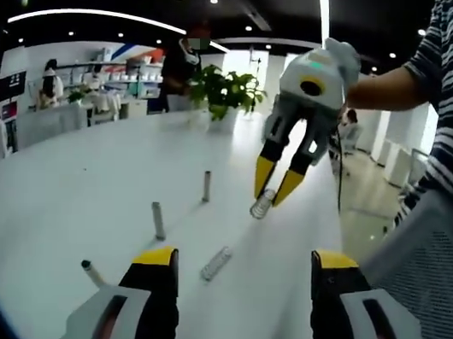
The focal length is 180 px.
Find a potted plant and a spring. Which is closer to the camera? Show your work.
Potted plant: pixel (228, 92), depth ≈ 77.4 cm
Spring: pixel (258, 211), depth ≈ 19.5 cm
Comparison: 19.5 < 77.4
Answer: spring
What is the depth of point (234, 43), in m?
4.676
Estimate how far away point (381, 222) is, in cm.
175.6
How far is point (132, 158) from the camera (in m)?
0.441
